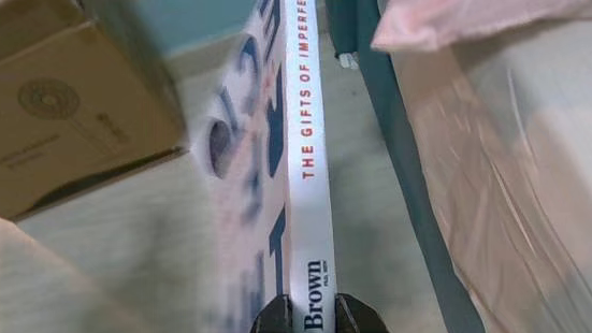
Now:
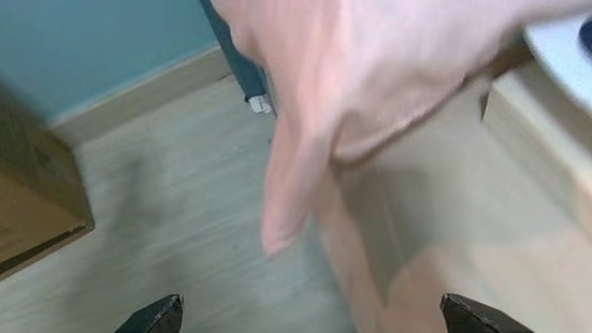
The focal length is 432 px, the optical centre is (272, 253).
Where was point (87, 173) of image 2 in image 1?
[187, 104]
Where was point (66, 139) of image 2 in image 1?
[173, 73]
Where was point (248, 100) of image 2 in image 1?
[338, 56]
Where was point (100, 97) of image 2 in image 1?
[210, 38]
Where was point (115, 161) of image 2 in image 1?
[213, 97]
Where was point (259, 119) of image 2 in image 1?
[345, 74]
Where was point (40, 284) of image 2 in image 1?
[139, 192]
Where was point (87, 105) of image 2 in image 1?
[198, 44]
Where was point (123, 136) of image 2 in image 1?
[221, 76]
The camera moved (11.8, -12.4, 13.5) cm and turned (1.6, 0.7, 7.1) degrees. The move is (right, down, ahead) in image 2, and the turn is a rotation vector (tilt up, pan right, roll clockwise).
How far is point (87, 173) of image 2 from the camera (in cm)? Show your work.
In image 1: (187, 104)
Lens distortion: small
With the camera's turn undone = (187, 104) rotated by (-1.6, -0.7, -7.1) degrees = (165, 129)
Disparity in x = 165 - 87 = 78 px
Pixels from centre = 165 - 272 = -107 px
Depth = (focal length × move right - pixels from centre × move ahead) / disparity = (432 × 11.8 - (-107) × 13.5) / 78 = (5097.6 - (-1444.5)) / 78 = 6542.1 / 78 = 83.9 cm
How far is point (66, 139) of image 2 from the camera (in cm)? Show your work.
In image 1: (173, 73)
Lens distortion: small
With the camera's turn undone = (173, 73) rotated by (-1.6, -0.7, -7.1) degrees = (148, 100)
Disparity in x = 148 - 66 = 82 px
Pixels from centre = 148 - 272 = -124 px
Depth = (focal length × move right - pixels from centre × move ahead) / disparity = (432 × 11.8 - (-124) × 13.5) / 82 = (5097.6 - (-1674)) / 82 = 6771.6 / 82 = 82.6 cm
